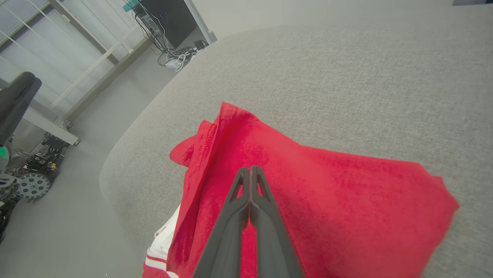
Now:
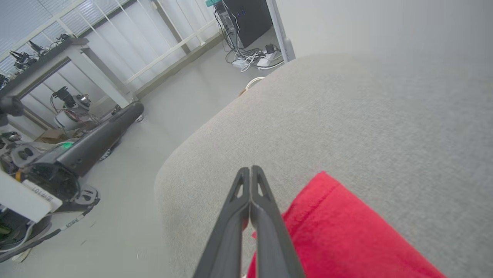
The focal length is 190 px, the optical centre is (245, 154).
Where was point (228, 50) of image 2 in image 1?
[159, 52]
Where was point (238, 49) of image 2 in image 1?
[168, 50]
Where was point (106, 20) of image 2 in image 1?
[11, 42]
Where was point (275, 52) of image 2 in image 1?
[205, 47]
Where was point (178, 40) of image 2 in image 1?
[102, 51]
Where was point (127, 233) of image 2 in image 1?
[90, 259]
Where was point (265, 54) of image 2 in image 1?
[195, 50]
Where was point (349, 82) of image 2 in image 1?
[249, 49]
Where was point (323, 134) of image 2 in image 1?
[230, 89]
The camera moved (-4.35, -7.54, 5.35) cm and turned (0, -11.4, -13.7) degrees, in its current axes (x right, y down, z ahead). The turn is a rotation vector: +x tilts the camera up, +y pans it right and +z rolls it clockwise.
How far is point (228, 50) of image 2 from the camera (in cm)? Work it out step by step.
Match in image 1: (159, 52)
Lens distortion: small
With the camera's turn undone = (159, 52) rotated by (0, 11.4, 13.7) degrees = (225, 45)
Parallax in y = 45 - 50 = -5 px, too small to triangulate
Estimated depth: about 214.6 cm
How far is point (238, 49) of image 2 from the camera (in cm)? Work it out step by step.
Match in image 1: (168, 50)
Lens distortion: small
With the camera's turn undone = (168, 50) rotated by (0, 11.4, 13.7) degrees = (234, 44)
Parallax in y = 44 - 49 = -5 px, too small to triangulate
Estimated depth: about 177.8 cm
